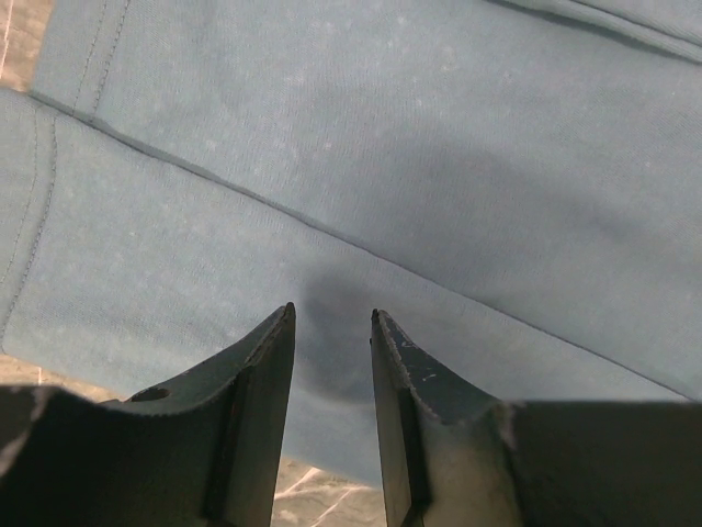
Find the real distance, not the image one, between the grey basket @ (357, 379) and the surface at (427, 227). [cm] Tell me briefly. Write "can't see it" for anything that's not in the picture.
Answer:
can't see it
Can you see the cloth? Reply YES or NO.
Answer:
YES
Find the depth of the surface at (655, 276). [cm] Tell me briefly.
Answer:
The surface at (655, 276) sits about 16.6 cm away.
